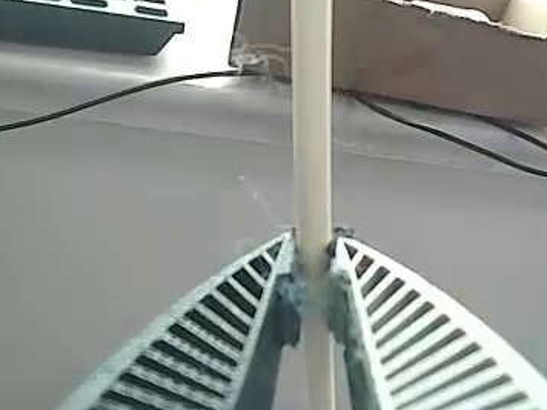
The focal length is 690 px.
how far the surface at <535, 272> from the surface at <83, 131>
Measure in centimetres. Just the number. 29.0
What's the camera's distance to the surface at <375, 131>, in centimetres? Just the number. 34.4
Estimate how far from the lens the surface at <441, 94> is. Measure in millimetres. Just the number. 333
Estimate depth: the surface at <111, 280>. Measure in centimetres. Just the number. 42.5
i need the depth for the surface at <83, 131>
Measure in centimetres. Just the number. 37.2
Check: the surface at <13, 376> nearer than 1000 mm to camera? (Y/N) Y
